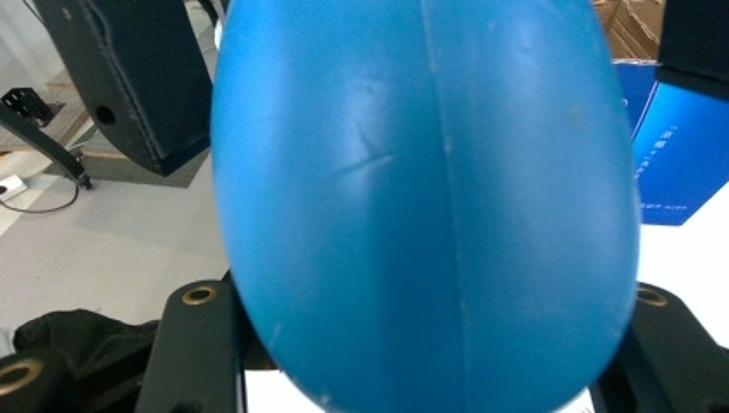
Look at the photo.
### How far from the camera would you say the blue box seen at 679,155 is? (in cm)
29.0

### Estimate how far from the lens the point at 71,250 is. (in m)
1.180

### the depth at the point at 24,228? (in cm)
125.3

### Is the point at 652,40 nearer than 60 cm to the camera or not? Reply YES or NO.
YES

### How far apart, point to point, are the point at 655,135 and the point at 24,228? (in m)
1.681

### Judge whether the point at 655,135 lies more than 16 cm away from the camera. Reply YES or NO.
YES

